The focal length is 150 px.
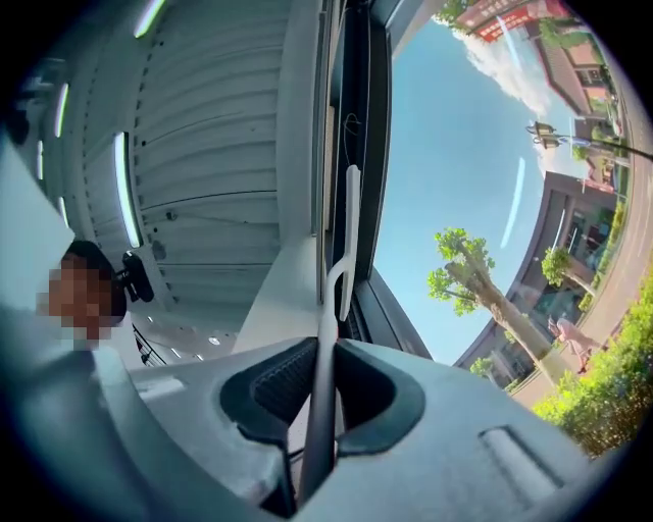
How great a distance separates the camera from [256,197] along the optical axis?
1179mm

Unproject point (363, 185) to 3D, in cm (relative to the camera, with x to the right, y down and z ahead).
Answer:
(7.3, -15.8, 29.6)

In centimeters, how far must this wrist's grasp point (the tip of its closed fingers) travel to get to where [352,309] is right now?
24.4

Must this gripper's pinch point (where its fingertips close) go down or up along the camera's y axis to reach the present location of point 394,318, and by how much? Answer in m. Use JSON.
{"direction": "down", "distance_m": 0.070}

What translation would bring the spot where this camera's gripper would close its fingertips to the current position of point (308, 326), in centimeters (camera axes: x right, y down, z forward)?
(-4.1, 10.8, 25.7)

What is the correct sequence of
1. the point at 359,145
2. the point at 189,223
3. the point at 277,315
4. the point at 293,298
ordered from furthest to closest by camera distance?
the point at 189,223
the point at 293,298
the point at 277,315
the point at 359,145

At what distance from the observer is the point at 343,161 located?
0.272 metres

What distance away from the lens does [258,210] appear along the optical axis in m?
1.230

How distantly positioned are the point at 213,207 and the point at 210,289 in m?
0.955

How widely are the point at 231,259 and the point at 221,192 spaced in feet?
2.134

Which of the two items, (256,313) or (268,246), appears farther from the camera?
(268,246)

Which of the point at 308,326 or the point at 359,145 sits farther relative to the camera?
the point at 308,326

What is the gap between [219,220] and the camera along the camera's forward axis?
4.031 feet

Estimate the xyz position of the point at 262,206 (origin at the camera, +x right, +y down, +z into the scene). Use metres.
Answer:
(-0.557, -0.469, 1.217)

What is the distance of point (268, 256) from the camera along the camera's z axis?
142.6 centimetres

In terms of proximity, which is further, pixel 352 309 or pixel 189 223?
pixel 189 223

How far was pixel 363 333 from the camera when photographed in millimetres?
275

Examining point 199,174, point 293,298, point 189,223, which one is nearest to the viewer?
point 293,298

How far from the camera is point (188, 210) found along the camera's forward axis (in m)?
1.140

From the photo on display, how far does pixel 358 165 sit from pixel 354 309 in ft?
0.971

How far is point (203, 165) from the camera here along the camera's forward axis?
0.995 metres

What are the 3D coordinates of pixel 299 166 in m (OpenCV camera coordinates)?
(-0.186, -0.614, 0.900)

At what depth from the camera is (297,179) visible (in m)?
0.943

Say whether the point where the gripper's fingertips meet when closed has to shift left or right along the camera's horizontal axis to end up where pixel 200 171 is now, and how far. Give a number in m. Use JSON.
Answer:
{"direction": "left", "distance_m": 1.115}

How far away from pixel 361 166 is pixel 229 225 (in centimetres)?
140.5

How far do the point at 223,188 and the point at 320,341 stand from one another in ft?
4.955

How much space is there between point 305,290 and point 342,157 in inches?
15.14
